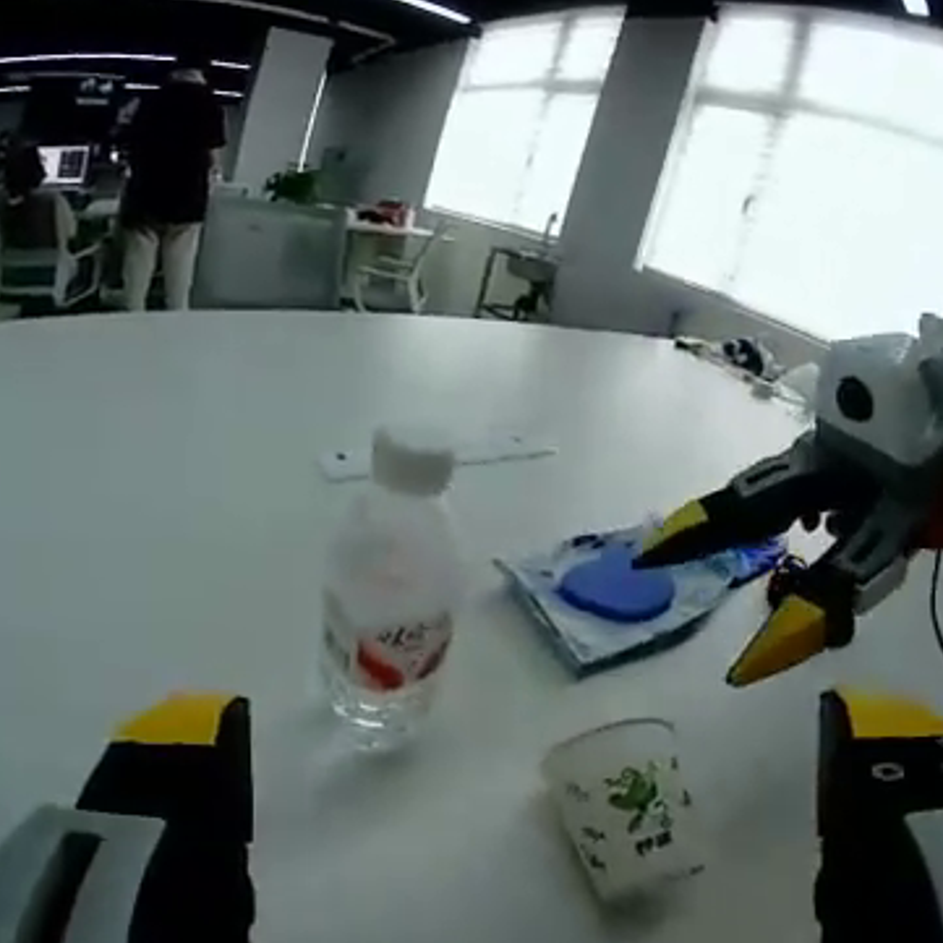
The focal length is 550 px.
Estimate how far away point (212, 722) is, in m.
0.082
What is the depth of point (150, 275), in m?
2.060
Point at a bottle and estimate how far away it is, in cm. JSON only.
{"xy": [393, 568], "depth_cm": 20.5}
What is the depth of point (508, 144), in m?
3.670
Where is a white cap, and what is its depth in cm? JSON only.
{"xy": [408, 453], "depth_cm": 19.4}
